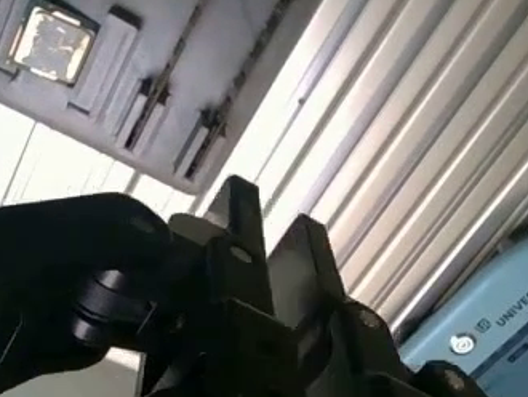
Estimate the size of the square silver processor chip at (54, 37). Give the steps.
Physical size ≈ 3.5 cm
Endpoints: (39, 76), (64, 12)
Size in the image = √((64 - 39)² + (76 - 12)²) = 69 px
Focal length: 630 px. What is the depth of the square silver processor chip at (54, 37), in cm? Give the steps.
Distance = focal length · physical size / size in the image = 630 · 3.5 / 69 = 32.0 cm
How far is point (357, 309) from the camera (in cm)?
12.7
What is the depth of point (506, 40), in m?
0.34
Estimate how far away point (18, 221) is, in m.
0.10
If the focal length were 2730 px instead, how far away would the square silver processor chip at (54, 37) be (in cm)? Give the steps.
Distance = focal length · physical size / size in the image = 2730 · 3.5 / 69 = 138.5 cm
